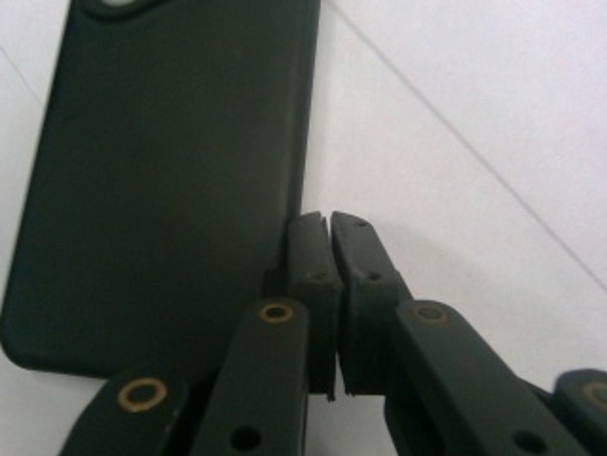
Q: Which is closer: the surface at 91,411, the surface at 532,33?
A: The surface at 91,411.
Q: depth from camera for the surface at 101,356
A: 8.9 cm.
Q: the surface at 257,251 or the surface at 596,107 nearer to camera
A: The surface at 257,251.
Q: What's the camera depth reading for the surface at 441,107?
A: 12.3 cm.
Q: At what distance from the camera does the surface at 327,113 appear?
A: 12.4 cm.
Q: What is the direct line distance between the surface at 327,113 and the surface at 91,411?
A: 9.9 cm.
